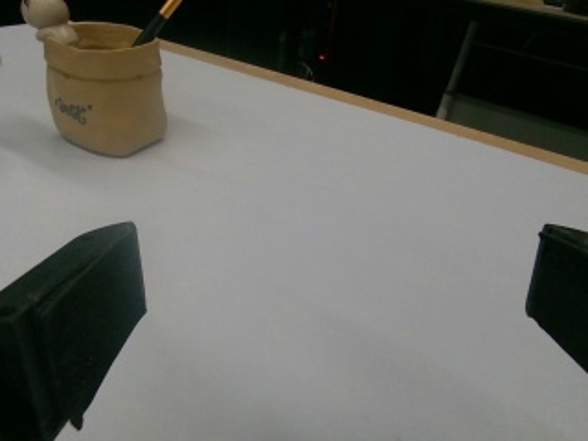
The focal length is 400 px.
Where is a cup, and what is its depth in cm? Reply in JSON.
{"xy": [103, 76], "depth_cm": 25.9}
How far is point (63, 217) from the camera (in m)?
0.235
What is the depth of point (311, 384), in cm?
16.6
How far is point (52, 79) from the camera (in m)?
0.274
